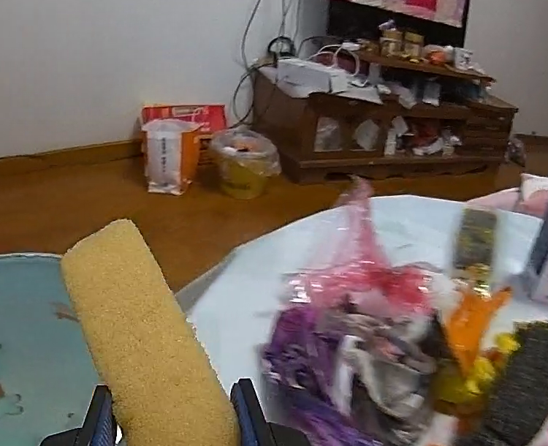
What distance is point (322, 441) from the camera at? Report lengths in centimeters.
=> roughly 17.3 cm
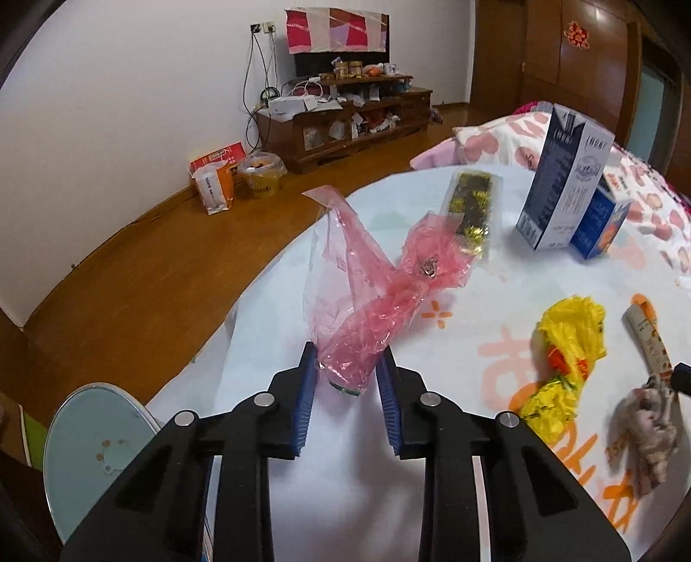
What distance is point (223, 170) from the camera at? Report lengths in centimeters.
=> roughly 126.0 cm
